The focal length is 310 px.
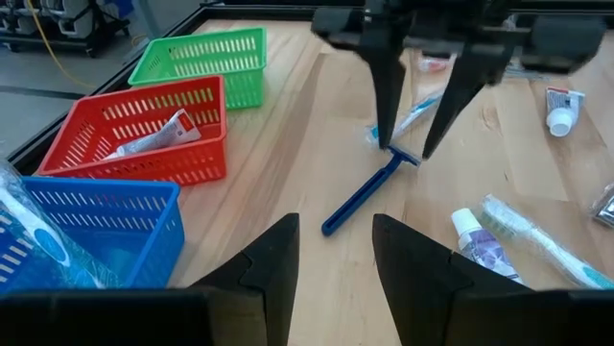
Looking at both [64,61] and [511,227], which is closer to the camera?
[511,227]

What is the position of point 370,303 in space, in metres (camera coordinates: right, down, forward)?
(0.043, 0.088, 0.215)

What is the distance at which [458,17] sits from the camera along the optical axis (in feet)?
0.687

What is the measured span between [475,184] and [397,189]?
70mm

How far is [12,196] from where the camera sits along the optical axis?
22.4 centimetres

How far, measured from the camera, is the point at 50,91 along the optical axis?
2186 millimetres

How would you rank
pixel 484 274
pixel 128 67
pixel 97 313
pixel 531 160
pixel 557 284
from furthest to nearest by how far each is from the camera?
pixel 128 67
pixel 531 160
pixel 557 284
pixel 484 274
pixel 97 313

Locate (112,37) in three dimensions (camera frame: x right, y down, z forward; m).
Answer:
(-1.724, -1.207, 2.695)

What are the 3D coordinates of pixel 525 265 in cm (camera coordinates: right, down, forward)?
(15.8, 6.6, 22.5)

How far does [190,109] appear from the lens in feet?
1.133

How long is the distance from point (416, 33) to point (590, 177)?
21.0 cm

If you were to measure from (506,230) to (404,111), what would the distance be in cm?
17.5

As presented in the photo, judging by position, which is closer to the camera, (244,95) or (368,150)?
(368,150)

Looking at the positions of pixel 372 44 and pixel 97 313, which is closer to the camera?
pixel 97 313

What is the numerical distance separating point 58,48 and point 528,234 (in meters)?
3.360

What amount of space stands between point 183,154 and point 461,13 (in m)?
0.236

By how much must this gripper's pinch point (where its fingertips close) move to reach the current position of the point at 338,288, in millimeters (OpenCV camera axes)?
(11, 62, 114)

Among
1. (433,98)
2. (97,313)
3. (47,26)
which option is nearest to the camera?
(97,313)

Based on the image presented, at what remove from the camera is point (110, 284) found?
22.6 centimetres

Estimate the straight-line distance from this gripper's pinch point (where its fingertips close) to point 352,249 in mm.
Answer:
142

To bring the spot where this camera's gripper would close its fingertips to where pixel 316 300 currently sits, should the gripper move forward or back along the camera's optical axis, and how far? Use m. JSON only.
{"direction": "forward", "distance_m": 0.110}

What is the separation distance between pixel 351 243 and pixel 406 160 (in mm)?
104

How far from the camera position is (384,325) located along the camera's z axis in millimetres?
205

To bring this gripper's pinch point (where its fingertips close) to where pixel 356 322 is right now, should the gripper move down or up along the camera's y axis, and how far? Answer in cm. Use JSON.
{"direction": "down", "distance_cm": 7.9}

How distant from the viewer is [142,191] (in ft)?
0.768

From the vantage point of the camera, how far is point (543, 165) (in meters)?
0.289

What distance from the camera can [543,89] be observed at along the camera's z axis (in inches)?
14.46
